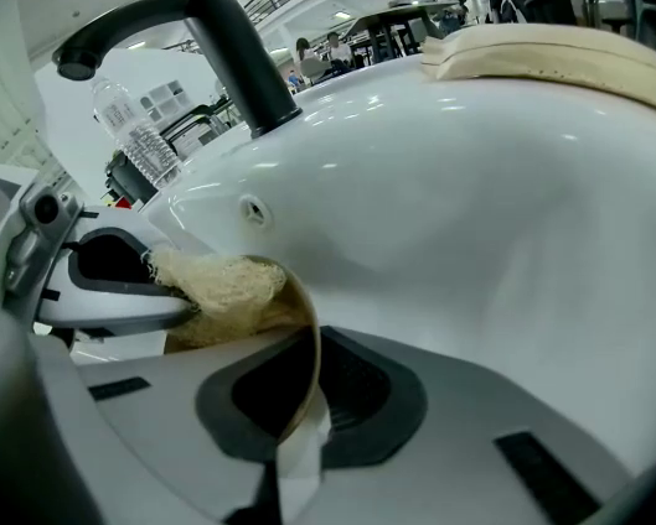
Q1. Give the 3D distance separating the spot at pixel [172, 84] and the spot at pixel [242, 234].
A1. 4738 mm.

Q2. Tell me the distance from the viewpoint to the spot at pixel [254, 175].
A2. 102 mm.

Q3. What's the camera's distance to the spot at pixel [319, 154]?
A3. 81 mm.

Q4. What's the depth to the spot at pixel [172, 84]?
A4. 1885 mm.

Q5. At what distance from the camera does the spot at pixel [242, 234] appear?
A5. 138 mm.

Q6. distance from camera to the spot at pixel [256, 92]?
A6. 88 mm.

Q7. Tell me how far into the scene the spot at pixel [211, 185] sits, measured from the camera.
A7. 127 mm.

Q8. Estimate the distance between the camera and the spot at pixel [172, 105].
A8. 2054 mm.

